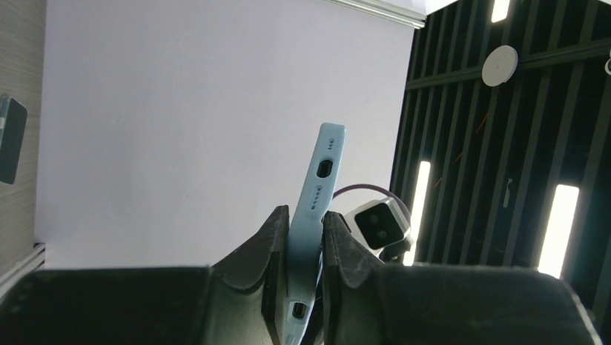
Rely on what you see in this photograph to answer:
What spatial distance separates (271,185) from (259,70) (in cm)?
31.2

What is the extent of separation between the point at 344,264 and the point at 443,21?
296.4cm

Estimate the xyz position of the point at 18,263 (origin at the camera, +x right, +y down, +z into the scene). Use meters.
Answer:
(-0.586, 0.187, 0.652)

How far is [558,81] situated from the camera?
1.690 meters

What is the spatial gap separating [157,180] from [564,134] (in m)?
1.876

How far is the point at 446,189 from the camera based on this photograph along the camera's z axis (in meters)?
2.347

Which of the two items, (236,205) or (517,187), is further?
(517,187)

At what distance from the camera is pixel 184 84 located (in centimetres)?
79.5

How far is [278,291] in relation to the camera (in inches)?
3.36

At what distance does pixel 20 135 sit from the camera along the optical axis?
58.9cm

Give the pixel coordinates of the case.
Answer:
[320, 179]

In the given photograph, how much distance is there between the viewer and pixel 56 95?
0.711 meters

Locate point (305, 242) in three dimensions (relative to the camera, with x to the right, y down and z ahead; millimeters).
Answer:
(0, 27, 124)

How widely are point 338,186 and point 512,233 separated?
138.8cm

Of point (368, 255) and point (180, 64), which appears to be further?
point (180, 64)

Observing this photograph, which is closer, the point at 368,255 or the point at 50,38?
the point at 368,255

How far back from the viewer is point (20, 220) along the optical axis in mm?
642

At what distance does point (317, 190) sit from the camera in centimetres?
13.2
